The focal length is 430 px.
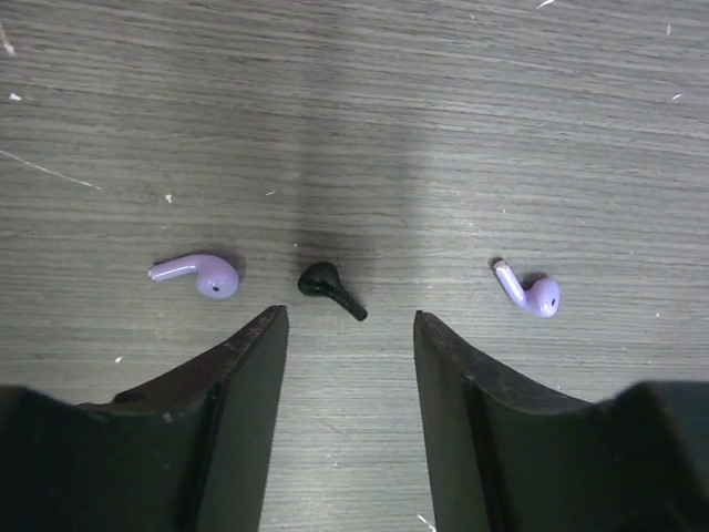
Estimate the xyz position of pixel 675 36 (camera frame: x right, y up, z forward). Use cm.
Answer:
(11.7, 8.4, 15.7)

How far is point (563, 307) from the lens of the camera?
19.3 cm

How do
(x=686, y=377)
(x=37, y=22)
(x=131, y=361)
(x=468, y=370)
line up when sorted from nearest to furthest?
(x=468, y=370) → (x=37, y=22) → (x=131, y=361) → (x=686, y=377)

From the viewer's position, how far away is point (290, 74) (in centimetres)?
14.8

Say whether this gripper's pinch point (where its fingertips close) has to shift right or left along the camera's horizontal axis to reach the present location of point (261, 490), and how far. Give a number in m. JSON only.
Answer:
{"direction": "left", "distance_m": 0.022}

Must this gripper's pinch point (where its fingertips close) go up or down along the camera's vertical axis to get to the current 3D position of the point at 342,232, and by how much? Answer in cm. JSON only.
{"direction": "up", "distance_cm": 3.1}

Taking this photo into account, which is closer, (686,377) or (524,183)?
(524,183)

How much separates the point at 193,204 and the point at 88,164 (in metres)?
0.037

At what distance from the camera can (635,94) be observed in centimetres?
16.3

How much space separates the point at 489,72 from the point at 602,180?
0.213 ft

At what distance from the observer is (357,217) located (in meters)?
0.168

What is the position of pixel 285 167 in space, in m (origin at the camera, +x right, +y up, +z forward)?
(-0.025, 0.036, 0.158)

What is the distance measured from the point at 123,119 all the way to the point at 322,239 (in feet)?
0.265

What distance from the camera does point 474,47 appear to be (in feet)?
0.495

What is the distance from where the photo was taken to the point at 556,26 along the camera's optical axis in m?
0.151

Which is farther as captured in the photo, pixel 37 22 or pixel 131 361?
pixel 131 361

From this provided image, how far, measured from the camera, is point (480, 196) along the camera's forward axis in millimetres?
170

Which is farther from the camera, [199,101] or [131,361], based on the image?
[131,361]

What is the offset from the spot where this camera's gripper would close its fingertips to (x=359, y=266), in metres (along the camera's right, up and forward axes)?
(0.004, 0.017, 0.026)

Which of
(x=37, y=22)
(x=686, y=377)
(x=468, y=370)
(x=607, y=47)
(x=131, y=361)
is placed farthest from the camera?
(x=686, y=377)

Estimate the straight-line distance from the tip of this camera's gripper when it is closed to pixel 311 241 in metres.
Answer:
0.037

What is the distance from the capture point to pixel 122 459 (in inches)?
1.95

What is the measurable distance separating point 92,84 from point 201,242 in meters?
0.062

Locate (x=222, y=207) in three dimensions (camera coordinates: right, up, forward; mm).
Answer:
(-49, 22, 161)

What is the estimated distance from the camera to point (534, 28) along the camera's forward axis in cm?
15.1
